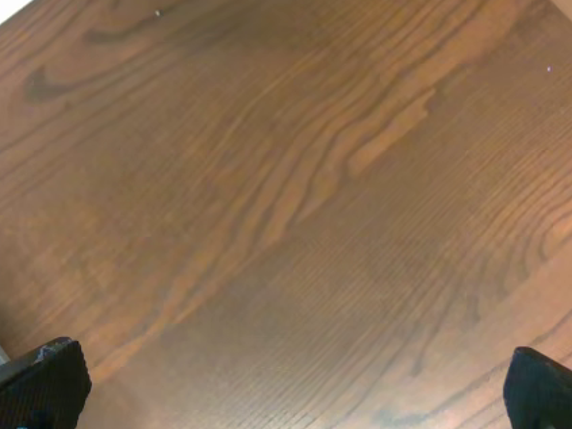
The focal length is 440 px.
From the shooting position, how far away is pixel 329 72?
43.6 centimetres

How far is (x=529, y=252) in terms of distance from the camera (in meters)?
0.413

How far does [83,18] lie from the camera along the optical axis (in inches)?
17.64

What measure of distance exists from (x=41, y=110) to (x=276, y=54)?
24.1 centimetres

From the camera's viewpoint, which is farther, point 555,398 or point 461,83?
point 461,83

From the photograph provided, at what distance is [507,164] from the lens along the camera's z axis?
423 mm

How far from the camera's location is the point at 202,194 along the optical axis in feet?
1.393

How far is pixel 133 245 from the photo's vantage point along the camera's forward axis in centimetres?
42.0

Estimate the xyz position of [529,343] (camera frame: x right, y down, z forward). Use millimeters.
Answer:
(227, 120, 404)

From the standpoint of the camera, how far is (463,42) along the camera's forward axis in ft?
1.436

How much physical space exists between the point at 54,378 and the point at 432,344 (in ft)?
1.239

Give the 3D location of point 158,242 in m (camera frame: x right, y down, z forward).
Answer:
(-0.121, 0.027, 0.420)

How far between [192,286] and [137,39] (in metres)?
0.254

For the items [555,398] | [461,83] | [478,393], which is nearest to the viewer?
[555,398]

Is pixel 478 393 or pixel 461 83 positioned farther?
pixel 461 83

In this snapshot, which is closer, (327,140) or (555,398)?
(555,398)

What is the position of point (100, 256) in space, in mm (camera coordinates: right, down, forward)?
(-177, 40, 419)

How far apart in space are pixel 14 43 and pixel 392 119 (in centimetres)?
39.0

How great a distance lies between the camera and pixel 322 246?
0.417m

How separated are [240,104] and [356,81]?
117 mm

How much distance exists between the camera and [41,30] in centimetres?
44.7

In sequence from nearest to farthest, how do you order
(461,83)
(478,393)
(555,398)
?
(555,398)
(478,393)
(461,83)

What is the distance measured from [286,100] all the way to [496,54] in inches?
8.51
